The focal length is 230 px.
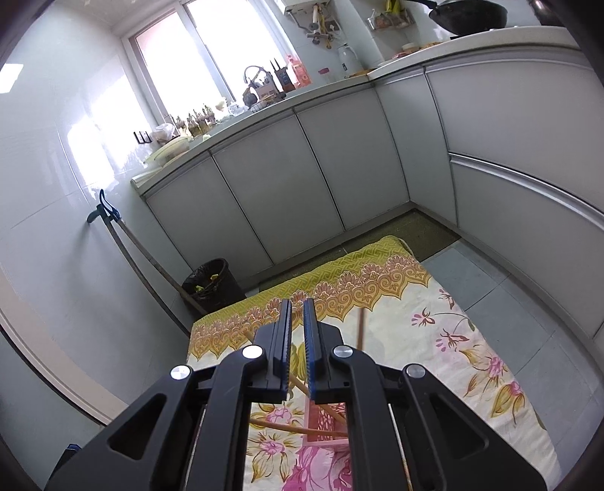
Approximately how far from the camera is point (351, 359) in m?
0.074

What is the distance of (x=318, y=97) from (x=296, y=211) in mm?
540

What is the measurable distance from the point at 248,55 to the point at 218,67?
23.0cm

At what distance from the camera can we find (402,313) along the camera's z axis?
0.389 m

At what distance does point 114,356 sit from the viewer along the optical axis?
17.91 inches

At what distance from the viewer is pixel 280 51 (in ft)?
3.892

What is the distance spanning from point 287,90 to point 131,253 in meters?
1.298

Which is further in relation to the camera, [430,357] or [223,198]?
[223,198]

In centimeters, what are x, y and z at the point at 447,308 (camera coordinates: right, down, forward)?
(26.7, 10.4, 34.5)

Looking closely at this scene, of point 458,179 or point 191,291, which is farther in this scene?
point 191,291

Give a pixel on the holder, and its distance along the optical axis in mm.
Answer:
(327, 425), 221 mm

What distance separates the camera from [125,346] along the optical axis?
51.9 centimetres

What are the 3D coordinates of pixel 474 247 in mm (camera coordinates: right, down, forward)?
(752, -12, 784)

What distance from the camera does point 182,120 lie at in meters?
1.260

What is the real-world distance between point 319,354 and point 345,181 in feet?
3.458

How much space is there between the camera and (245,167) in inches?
37.33

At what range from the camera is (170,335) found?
0.749 meters

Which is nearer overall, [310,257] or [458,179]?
[458,179]
